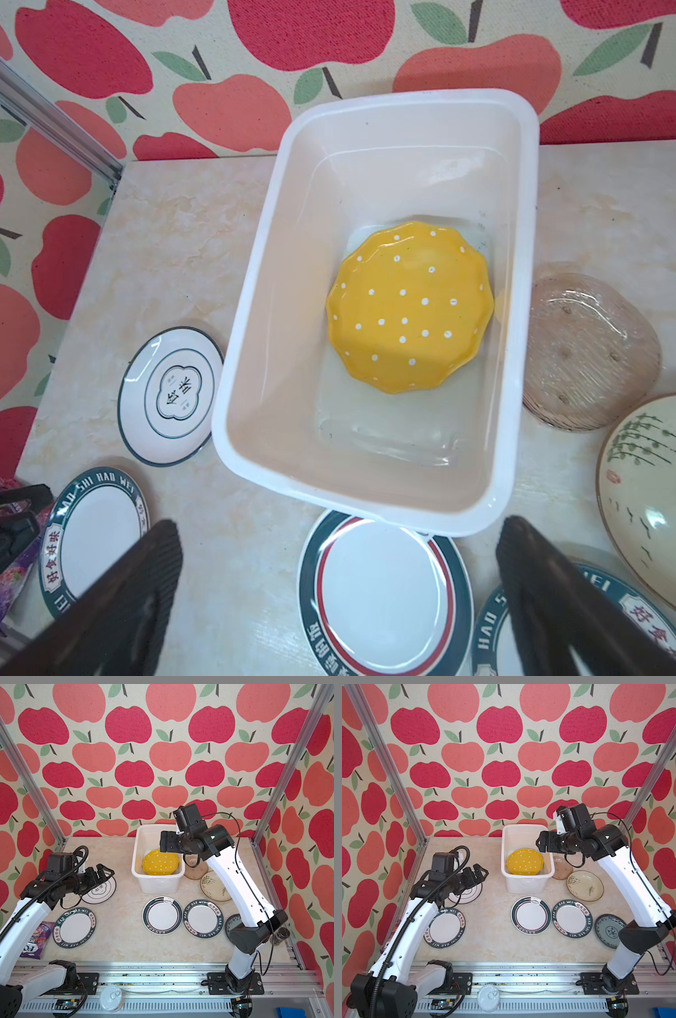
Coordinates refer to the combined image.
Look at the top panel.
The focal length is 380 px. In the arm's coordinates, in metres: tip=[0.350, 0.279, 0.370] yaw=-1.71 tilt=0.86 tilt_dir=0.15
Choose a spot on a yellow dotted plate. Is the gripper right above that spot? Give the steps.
Yellow dotted plate: at (409, 304)
Where the gripper would land: (423, 493)
Gap right in the picture ≈ -0.014 m
Gap up in the picture ≈ 0.186 m
Picture right, in the arm's axes = (cos(yaw), sin(yaw)) = (cos(-1.71), sin(-1.71)) = (-0.139, -0.990)
Picture up, in the arm's axes = (-sin(yaw), cos(yaw)) = (0.990, -0.139)
Move = gap right · picture right + gap up · picture up = -0.014 · (-0.139, -0.990) + 0.186 · (0.990, -0.139) = (0.186, -0.012) m
Target = tip + move = (0.350, 0.279) + (0.186, -0.012) = (0.536, 0.267) m
Distance to move = √(0.186² + (-0.012)²) = 0.186 m
Lined up (within 0.02 m)? 0.186 ≥ 0.02, so no
